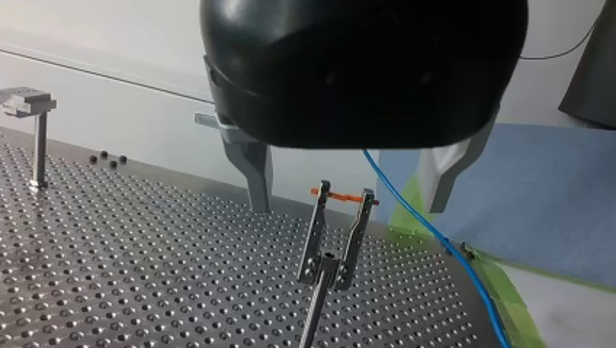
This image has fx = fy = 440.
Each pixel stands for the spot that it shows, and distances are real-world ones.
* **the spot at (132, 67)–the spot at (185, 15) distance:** 19.3 centimetres.
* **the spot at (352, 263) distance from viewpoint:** 26.0 centimetres.
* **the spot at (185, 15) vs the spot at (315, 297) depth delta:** 83.5 centimetres.
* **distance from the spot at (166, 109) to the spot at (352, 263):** 96.8 centimetres.
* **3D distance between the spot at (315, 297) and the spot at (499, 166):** 82.0 centimetres.
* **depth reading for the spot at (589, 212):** 86.1 centimetres.
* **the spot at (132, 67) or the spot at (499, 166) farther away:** The spot at (132, 67).
